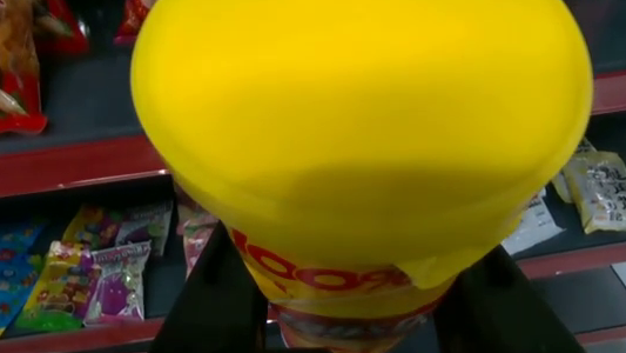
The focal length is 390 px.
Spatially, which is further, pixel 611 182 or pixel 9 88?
pixel 611 182

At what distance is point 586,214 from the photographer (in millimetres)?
710

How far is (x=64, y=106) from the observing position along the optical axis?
0.37 metres

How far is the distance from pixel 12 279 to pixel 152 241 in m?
0.27

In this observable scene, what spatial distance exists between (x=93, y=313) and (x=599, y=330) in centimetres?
113.1

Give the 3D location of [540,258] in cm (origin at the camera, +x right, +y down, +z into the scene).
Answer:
(41.3, 14.8, 67.9)

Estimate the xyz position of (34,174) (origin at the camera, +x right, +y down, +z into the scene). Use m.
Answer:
(-0.250, -0.002, 0.340)

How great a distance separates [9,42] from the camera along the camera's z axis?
36.1cm

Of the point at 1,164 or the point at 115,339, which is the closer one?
the point at 1,164

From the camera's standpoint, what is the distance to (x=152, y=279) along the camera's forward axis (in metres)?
0.69

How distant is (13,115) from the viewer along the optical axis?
0.34 meters

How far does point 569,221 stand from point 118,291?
0.83 m

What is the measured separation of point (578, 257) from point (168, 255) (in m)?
0.76

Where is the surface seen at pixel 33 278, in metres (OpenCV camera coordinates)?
(-0.521, 0.190, 0.702)

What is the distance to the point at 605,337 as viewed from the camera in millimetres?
927

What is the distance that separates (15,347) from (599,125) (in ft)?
4.14

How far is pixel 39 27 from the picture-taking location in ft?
1.43

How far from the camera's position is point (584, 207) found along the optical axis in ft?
2.35

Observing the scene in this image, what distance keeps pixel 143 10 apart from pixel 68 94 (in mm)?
126

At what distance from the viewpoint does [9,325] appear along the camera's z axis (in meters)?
0.66

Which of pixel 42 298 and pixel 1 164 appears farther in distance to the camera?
pixel 42 298
